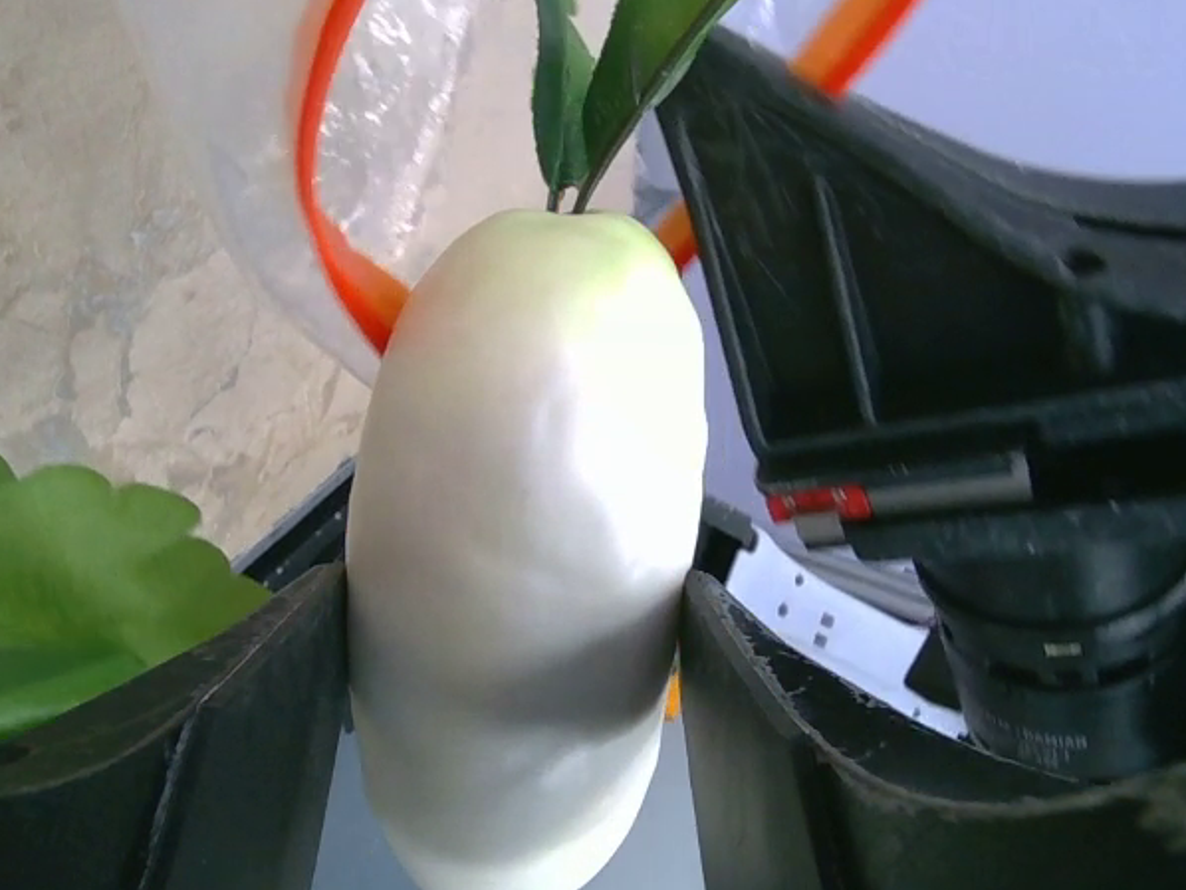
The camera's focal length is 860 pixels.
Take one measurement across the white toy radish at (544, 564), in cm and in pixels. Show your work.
Physical size ≈ 5.2 cm
Endpoints: (347, 540), (682, 582)
Apparent size = √((682 - 347)² + (582 - 540)²) = 338 px
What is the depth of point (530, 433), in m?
0.12
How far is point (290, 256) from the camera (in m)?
0.32
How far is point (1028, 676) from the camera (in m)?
0.20
